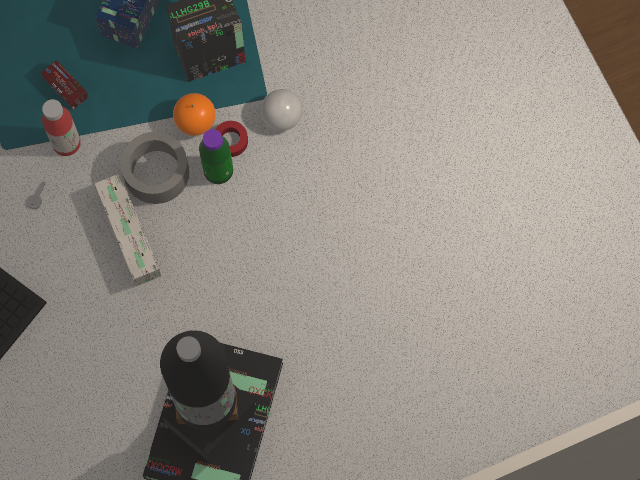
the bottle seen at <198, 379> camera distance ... 216 centimetres.
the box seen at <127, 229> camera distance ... 260 centimetres.
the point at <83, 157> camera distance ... 268 centimetres.
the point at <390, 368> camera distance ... 256 centimetres.
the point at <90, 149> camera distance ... 268 centimetres.
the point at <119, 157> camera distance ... 268 centimetres.
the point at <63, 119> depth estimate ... 257 centimetres.
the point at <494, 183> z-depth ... 266 centimetres.
